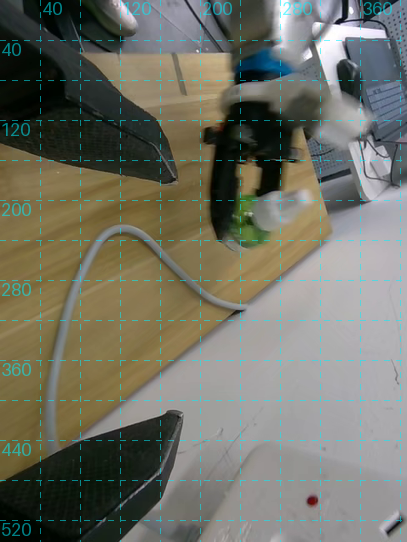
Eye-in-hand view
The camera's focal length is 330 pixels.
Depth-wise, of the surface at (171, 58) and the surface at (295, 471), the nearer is the surface at (295, 471).
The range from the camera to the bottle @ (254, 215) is 31.3 centimetres.
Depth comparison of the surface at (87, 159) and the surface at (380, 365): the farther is the surface at (380, 365).
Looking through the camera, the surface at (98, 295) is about 29.5 centimetres away.
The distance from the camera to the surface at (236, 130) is 27.7 centimetres.
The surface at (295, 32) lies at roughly 27.9 centimetres from the camera.
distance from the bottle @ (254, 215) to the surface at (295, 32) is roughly 15.8 centimetres
